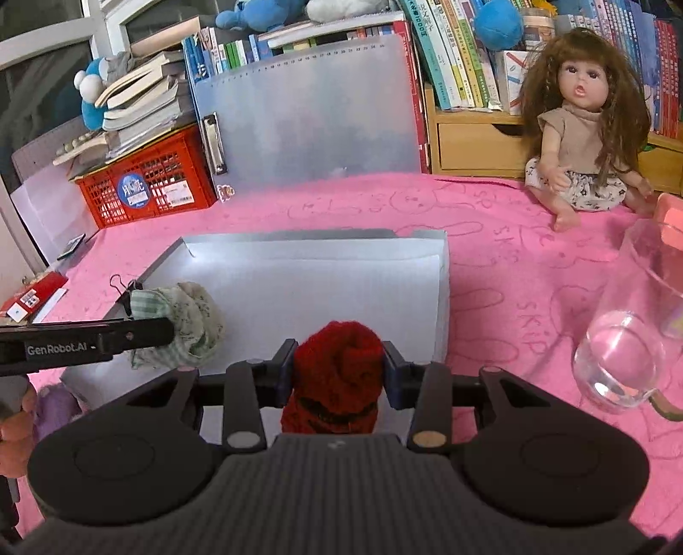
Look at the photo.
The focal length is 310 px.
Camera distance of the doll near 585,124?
25.9 cm.
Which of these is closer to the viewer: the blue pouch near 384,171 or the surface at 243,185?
No blue pouch in this image.
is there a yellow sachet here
No.
